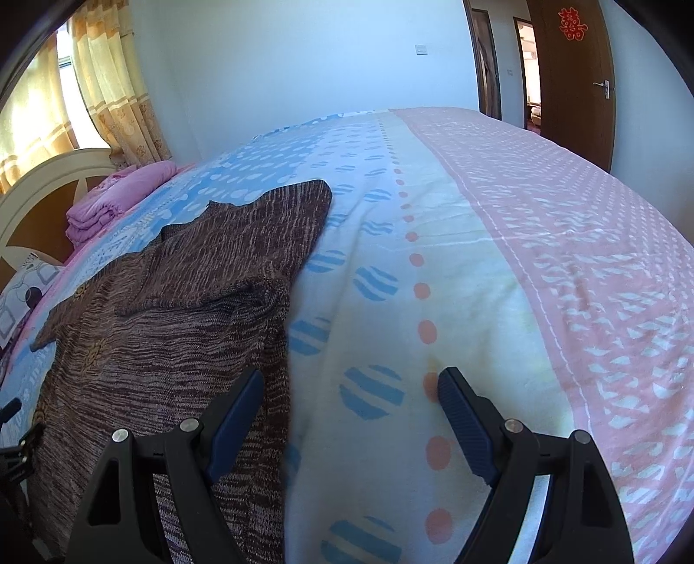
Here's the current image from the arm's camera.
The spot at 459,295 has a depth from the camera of 15 cm.
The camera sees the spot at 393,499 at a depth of 8 cm.
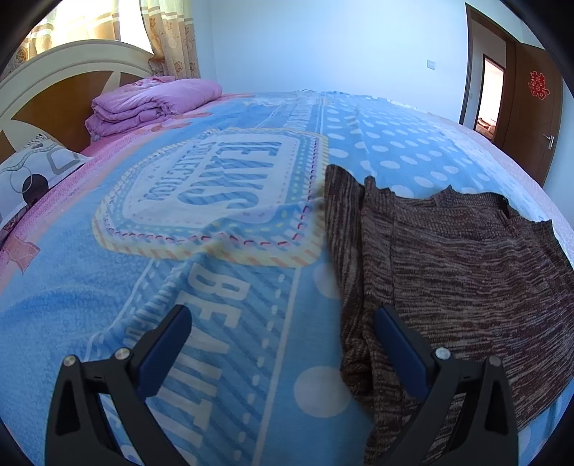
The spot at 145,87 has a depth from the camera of 67 cm.
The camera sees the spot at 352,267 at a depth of 14 cm.
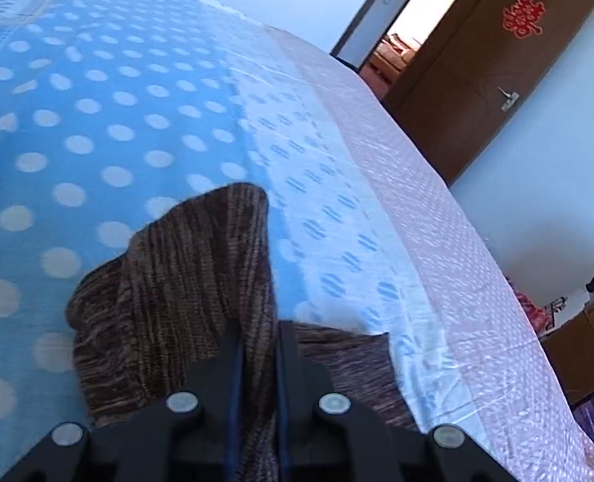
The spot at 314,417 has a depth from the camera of 8 cm.
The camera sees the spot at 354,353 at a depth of 32 cm.
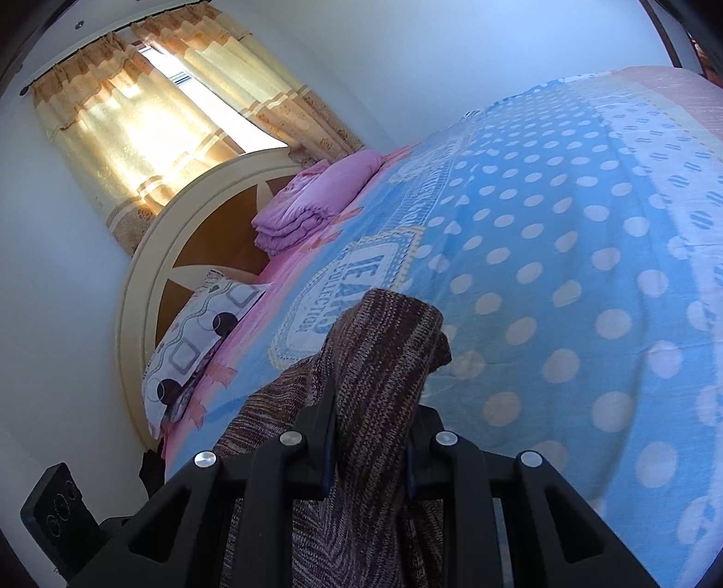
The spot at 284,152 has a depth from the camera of 140 cm.
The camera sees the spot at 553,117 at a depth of 46 cm.
